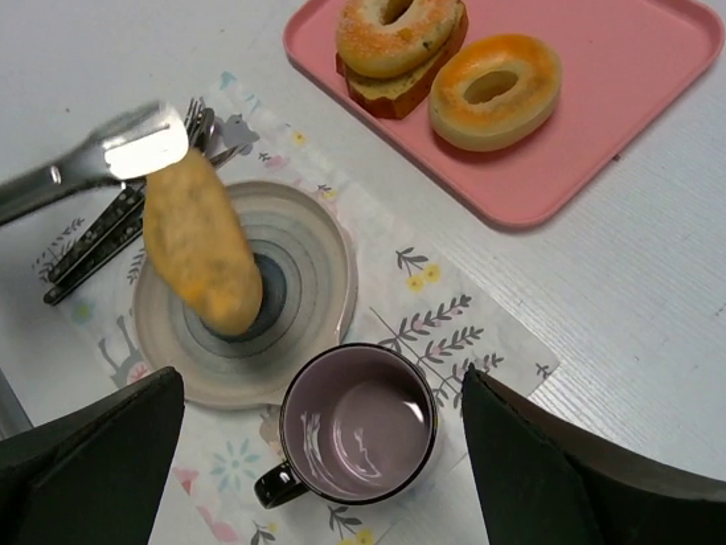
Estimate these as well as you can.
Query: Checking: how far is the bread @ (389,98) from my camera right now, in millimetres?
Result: I'd say 407 millimetres.
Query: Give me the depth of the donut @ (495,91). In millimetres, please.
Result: Close to 390 millimetres.
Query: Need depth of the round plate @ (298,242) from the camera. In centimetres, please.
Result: The depth is 41 centimetres.
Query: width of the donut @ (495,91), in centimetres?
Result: 10 centimetres, roughly.
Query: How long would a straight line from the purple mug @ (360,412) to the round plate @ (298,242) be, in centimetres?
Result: Looks like 14 centimetres.
